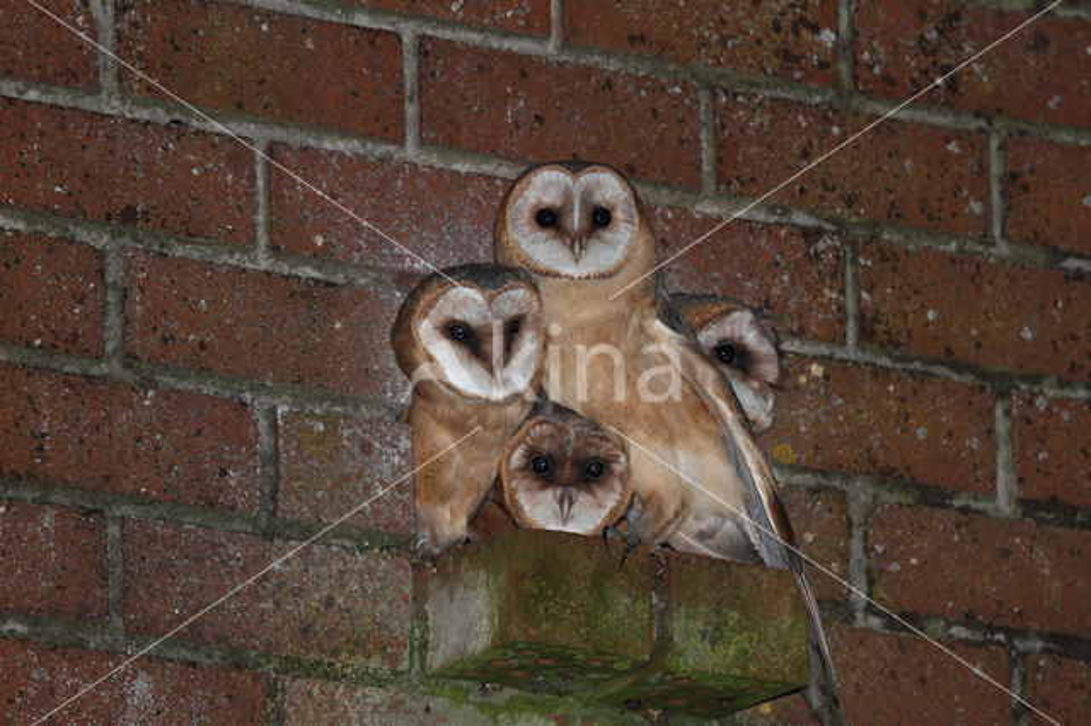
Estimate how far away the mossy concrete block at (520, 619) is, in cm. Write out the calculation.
Opposite edges: (416, 609), (655, 610)
Physical size ~ 16.0 cm
Size in the image = sqrt((655 - 416)**2 + (610 - 609)**2) = 239 px
Focal length ~ 10760 px
Distance from the camera = focal length * physical size / size in the image = 10760 * 16.0 / 239 = 720.3 cm
